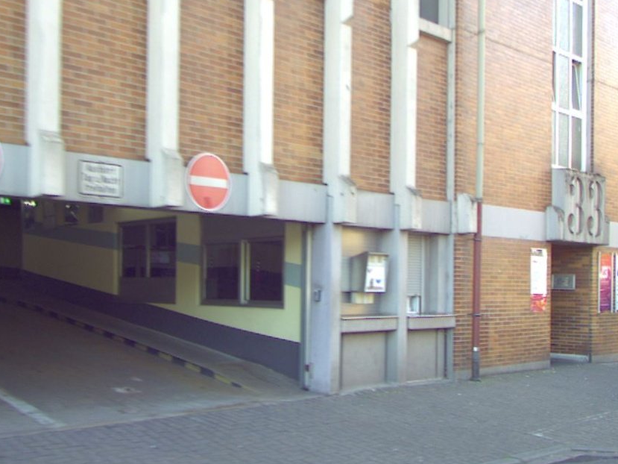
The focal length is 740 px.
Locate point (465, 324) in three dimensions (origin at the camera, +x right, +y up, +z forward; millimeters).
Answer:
(2275, -1319, 11153)

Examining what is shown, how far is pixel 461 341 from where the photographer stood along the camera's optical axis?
1107cm

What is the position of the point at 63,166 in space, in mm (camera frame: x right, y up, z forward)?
(-2202, 570, 6483)

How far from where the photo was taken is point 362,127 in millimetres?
9925

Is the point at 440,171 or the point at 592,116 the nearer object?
the point at 440,171

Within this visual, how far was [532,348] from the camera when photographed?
12422mm

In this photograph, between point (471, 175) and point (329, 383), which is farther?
point (471, 175)

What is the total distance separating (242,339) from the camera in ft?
35.0

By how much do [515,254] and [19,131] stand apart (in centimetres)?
814

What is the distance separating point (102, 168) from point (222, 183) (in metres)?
1.48

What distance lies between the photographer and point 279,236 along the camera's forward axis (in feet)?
33.9

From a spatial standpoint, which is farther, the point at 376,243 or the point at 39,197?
the point at 376,243

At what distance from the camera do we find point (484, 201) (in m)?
11.5

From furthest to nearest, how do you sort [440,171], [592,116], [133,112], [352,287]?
[592,116] → [440,171] → [352,287] → [133,112]

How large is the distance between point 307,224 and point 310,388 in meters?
2.01

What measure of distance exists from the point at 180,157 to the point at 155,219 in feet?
16.2

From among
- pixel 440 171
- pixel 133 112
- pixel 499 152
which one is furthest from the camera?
pixel 499 152

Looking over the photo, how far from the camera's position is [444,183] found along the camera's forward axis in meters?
11.2

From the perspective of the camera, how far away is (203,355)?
10440mm

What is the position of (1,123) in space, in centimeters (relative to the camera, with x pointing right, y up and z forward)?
(-276, 95, 645)

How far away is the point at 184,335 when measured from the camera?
1163 centimetres

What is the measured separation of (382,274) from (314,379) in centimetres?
164

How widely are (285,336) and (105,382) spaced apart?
2567mm
